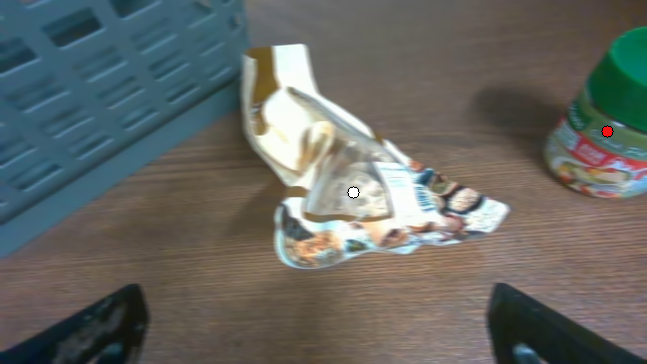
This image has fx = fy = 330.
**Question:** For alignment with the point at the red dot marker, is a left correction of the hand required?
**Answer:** No

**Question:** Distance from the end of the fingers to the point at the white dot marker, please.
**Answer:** 8.9 cm

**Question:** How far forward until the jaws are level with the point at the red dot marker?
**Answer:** 10.8 cm

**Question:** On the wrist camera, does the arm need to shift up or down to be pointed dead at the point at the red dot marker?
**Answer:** Up

